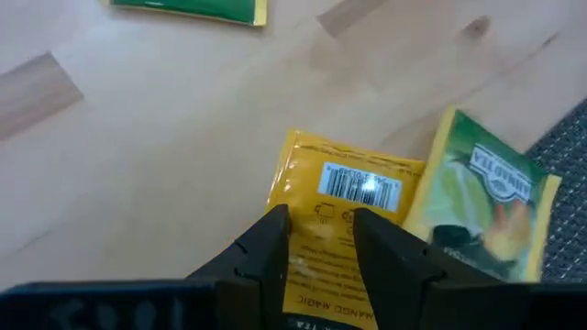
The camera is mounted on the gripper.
Q: If you walked around to the far side and faced the camera, would the green sachet at (481, 198) be on your right or left relative to the barcode at (353, 187)?
A: left
Q: Suppose the picture is rotated 180 degrees. Which side of the gripper would the green sachet at (481, 198) then be on, right or left?
A: left
